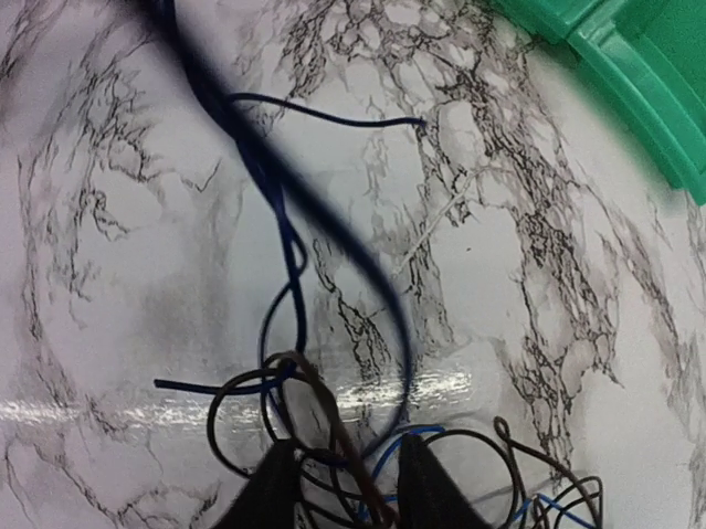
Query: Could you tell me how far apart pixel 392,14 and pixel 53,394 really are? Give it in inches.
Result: Roughly 10.0 inches
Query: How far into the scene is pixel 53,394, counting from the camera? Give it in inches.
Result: Roughly 4.4 inches
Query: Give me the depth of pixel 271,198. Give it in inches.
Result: Roughly 5.7 inches
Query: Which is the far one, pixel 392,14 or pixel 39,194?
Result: Pixel 392,14
